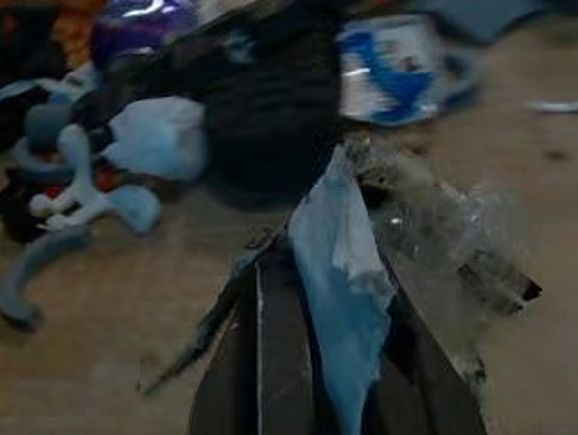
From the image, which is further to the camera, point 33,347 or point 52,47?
point 52,47

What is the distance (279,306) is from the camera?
3.41 inches

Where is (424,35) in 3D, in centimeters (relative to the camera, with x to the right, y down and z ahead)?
(7.2, -9.7, 38.6)

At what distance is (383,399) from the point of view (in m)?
0.077

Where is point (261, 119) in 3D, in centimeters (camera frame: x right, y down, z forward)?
(-1.2, -4.3, 31.8)

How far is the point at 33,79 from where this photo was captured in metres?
0.457

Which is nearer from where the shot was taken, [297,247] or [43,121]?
[297,247]

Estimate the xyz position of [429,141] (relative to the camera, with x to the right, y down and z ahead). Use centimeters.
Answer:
(6.2, -3.4, 32.2)

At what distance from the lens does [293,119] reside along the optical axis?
0.312 m

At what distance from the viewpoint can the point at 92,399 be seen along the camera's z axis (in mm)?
251

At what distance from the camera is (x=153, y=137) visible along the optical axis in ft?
1.106

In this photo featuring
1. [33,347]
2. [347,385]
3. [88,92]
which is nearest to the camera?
[347,385]

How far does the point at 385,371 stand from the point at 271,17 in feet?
0.978

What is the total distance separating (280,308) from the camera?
0.086 meters

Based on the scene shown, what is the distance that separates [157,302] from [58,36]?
294 mm

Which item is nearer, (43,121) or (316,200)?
(316,200)

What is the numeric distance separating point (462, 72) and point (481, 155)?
0.237 feet

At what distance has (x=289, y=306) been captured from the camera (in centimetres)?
8.7

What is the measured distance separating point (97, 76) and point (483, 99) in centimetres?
23.0

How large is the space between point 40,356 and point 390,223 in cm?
20.2

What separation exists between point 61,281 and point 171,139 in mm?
80

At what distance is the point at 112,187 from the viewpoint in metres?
0.353

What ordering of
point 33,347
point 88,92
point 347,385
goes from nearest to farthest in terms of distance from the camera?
point 347,385 < point 33,347 < point 88,92
